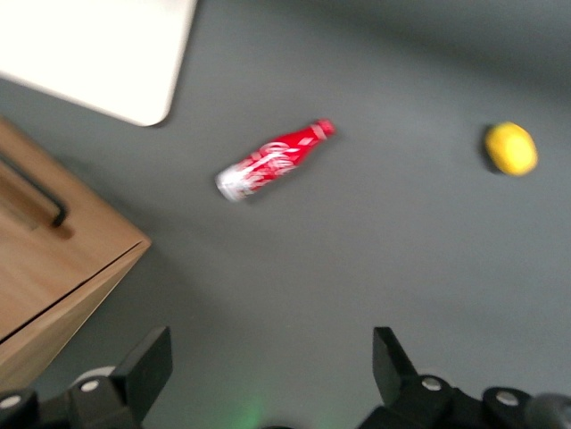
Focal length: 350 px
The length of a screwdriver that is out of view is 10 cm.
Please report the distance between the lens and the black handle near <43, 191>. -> 448mm
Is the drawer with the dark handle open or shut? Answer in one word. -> Shut
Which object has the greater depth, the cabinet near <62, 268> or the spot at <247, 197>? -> The spot at <247, 197>
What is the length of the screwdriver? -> 10 cm
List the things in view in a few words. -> Bottle, yellow object, wooden cabinet, white panel, gripper fingers
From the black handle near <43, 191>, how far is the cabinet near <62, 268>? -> 117mm
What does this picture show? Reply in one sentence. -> A red and white bottle and a small yellow object lie on a grey surface, with a wooden cabinet and a white panel to the left and black gripper fingers at the bottom edge.
